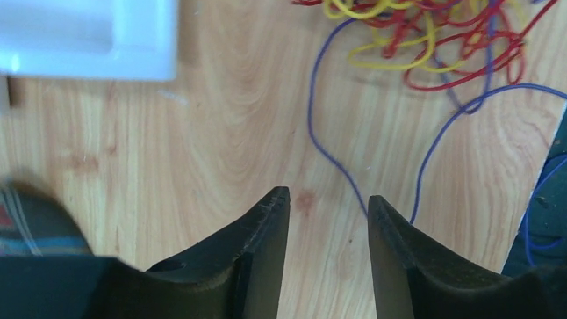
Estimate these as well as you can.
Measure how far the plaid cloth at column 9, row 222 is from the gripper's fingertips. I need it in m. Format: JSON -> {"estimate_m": 0.257}
